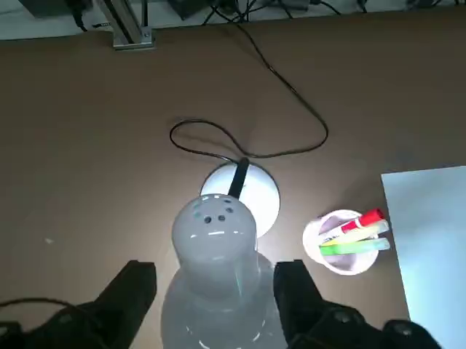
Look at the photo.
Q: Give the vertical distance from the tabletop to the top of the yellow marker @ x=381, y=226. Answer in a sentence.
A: It reaches 0.12 m.
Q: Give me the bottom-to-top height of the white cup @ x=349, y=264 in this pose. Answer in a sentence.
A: Its top is 0.10 m up.
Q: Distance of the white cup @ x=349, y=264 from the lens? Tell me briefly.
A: Maybe 0.42 m.
